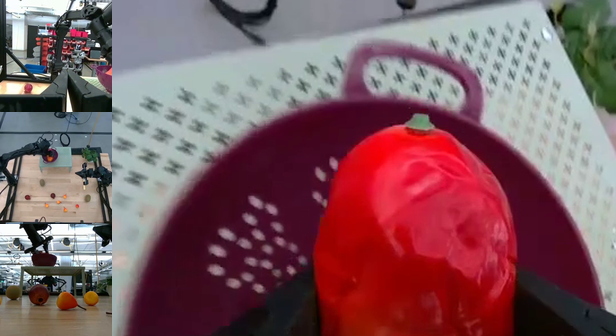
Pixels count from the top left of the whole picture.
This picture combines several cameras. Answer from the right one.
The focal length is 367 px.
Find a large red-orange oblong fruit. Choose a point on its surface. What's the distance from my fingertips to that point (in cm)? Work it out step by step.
Where the fingertips would meet: at (411, 271), depth ~ 11.0 cm
Large red-orange oblong fruit: at (415, 260), depth ~ 7.4 cm
Ahead = object depth - fingertip depth = 7.4 - 11.0 = -3.6 cm
Right of the fingertips ~ -0.2 cm
Down from the fingertips ~ -0.8 cm
Total distance = sqrt(ahead**2 + right**2 + down**2) = sqrt((-3.6)**2 + (-0.2)**2 + (-0.8)**2) = 3.7 cm
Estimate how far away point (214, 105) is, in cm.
17.4
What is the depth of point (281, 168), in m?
0.124
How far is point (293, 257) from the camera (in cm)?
14.1
